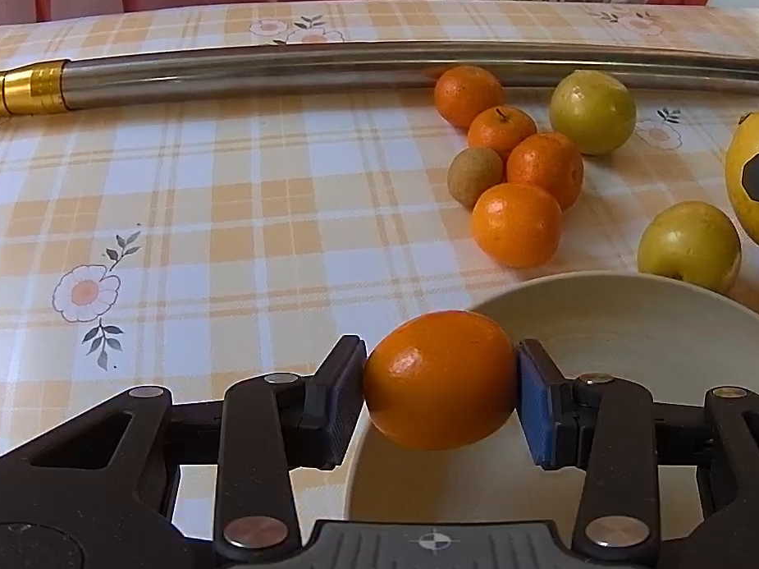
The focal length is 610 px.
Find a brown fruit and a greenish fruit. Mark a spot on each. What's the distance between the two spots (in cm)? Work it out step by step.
Brown fruit: at (477, 172), depth ≈ 27.6 cm
Greenish fruit: at (593, 111), depth ≈ 31.0 cm
Offset in the image plane ≈ 7.2 cm
Depth offset = 31.0 - 27.6 = 3.4 cm
Distance = √(offset in the image plane² + depth offset²) = √(7.2² + 3.4²) = 8.0 cm
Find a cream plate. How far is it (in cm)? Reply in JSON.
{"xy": [620, 316], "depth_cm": 22.7}
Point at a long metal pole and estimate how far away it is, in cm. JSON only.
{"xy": [366, 70], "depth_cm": 33.6}
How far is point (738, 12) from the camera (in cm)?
55.9
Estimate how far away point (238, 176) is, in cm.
28.6
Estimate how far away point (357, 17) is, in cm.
42.8
